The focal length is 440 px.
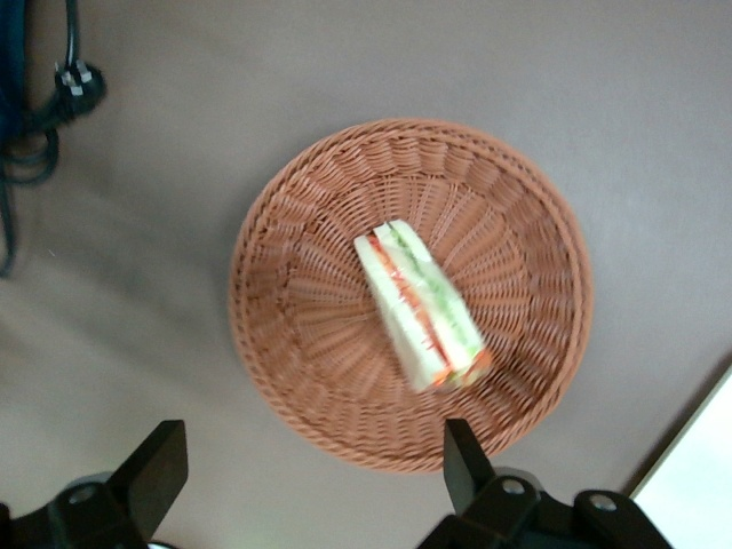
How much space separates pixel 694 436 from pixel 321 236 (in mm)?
387

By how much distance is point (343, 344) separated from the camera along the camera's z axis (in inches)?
16.27

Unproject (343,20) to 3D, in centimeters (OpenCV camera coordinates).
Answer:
(-2.1, -21.9, 37.2)

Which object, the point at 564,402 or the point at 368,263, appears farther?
the point at 564,402

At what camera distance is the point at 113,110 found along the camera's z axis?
0.404m

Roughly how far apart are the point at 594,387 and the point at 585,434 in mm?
48

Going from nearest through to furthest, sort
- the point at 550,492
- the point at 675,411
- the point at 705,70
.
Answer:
1. the point at 705,70
2. the point at 675,411
3. the point at 550,492

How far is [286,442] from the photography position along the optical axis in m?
0.453

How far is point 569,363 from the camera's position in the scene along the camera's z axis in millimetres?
356

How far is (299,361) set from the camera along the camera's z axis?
0.415m

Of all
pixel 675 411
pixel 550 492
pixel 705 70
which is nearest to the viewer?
pixel 705 70

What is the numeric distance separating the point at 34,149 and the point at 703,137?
1.951 feet

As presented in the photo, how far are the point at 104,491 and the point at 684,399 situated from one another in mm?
473

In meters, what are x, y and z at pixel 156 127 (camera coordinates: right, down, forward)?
(-0.195, -0.140, 0.404)

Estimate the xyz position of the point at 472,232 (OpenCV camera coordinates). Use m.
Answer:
(0.089, -0.041, 0.381)

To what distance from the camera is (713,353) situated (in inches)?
15.62

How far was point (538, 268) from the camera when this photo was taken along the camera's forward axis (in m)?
0.376

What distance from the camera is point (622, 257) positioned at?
38.8cm

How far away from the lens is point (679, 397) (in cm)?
40.8

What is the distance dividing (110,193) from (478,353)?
368 mm

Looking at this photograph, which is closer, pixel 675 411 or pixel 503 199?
pixel 503 199

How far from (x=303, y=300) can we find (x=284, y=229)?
7.0 centimetres

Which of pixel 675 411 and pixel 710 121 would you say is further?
pixel 675 411
